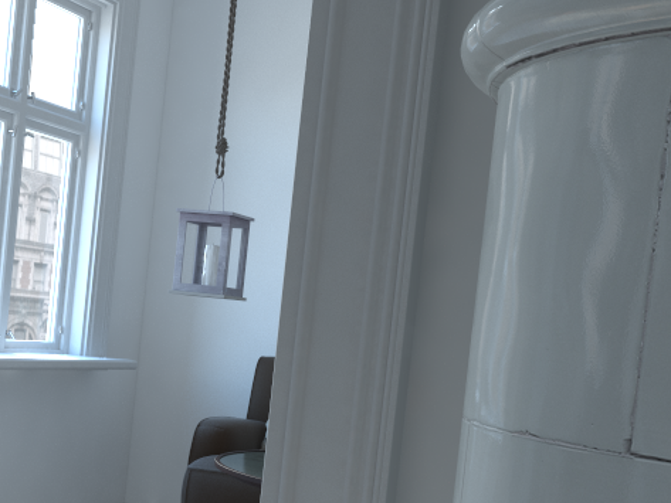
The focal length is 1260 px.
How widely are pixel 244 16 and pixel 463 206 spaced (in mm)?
4744

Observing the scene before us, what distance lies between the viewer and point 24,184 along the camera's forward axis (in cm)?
538

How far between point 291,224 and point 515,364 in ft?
2.08

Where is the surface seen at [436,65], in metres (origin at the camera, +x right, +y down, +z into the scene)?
(0.12, -0.23, 1.61)

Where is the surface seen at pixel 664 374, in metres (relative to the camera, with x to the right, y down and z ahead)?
(0.24, 0.09, 0.93)

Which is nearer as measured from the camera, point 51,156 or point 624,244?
point 624,244

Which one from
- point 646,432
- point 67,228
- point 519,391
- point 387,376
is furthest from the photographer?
point 67,228

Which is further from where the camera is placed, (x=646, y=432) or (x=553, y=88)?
(x=553, y=88)

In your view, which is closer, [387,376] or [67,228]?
[387,376]

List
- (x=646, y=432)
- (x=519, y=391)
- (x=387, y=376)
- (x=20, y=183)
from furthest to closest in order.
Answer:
(x=20, y=183), (x=387, y=376), (x=519, y=391), (x=646, y=432)

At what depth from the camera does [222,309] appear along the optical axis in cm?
611

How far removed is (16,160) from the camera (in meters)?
5.23

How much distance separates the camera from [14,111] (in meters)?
5.20

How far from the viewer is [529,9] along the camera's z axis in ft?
3.42

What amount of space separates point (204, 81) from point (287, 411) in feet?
15.7

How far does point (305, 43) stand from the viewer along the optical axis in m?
6.08

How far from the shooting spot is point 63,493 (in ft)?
18.6

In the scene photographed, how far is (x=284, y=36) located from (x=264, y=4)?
19cm

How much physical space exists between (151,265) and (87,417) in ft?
2.87

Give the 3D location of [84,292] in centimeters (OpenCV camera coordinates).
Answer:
(-114, 18, 568)

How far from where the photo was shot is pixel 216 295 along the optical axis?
15.1 feet

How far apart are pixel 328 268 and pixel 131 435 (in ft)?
15.8

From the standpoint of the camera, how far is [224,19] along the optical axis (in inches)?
246
